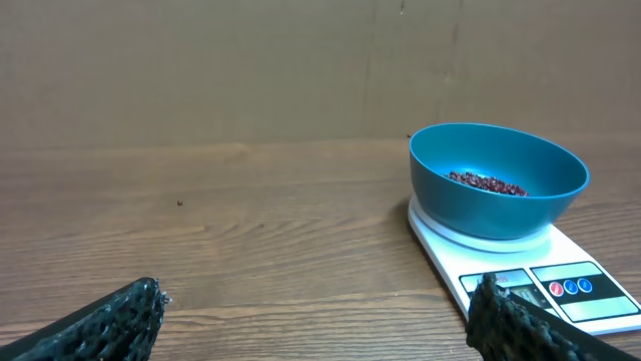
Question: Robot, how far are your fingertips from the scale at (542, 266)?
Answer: The gap is 0.302 m.

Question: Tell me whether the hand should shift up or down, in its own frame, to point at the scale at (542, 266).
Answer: It's down.

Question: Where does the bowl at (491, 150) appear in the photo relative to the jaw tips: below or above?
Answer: The bowl at (491, 150) appears above the jaw tips in the photo.

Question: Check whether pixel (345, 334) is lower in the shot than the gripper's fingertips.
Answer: Yes.

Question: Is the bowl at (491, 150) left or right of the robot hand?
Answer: Easy: right.

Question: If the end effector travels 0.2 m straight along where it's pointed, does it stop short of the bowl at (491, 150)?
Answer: yes

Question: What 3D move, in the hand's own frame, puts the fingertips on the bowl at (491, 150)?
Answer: It's 0.210 m to the right, 0.071 m down and 0.307 m forward in the gripper's frame.

